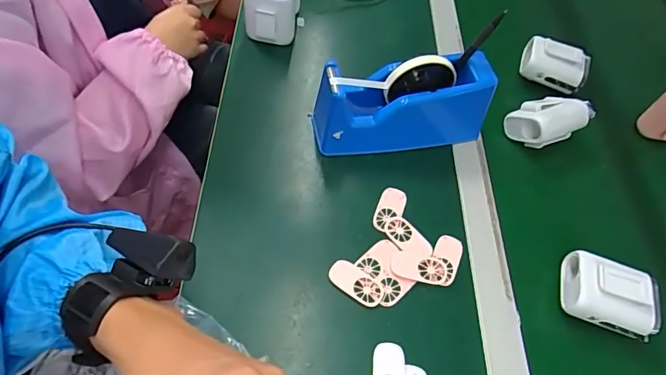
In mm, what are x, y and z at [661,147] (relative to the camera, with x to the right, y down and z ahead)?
(472, -58, 650)

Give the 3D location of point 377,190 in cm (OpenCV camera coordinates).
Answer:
(5.2, 0.3, 52.5)

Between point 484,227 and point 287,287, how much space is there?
0.23 metres

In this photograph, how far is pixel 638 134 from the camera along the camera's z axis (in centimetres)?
64.8

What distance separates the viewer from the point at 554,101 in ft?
1.88

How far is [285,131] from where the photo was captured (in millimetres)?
560

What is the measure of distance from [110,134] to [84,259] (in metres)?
0.31

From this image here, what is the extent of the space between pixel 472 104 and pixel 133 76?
43.8 cm

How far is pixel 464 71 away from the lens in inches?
20.79

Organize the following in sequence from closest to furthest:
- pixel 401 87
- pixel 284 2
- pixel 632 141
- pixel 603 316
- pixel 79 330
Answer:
pixel 79 330 < pixel 603 316 < pixel 401 87 < pixel 284 2 < pixel 632 141

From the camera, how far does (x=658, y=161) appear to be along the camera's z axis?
64.8 centimetres

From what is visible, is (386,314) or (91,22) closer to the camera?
(386,314)

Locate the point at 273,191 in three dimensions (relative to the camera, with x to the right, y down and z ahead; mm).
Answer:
(-68, 5, 516)

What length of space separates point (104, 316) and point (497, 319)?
0.36 metres

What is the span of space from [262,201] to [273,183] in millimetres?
26

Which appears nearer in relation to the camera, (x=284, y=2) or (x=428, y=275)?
(x=428, y=275)

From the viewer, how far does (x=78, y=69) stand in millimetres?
599

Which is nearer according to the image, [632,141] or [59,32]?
[59,32]

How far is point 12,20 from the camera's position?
47.3 cm

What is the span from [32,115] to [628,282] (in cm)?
64.7

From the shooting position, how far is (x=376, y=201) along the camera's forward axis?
0.52 metres

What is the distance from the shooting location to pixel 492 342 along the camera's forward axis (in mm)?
440

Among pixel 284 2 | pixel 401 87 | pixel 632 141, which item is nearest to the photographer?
pixel 401 87
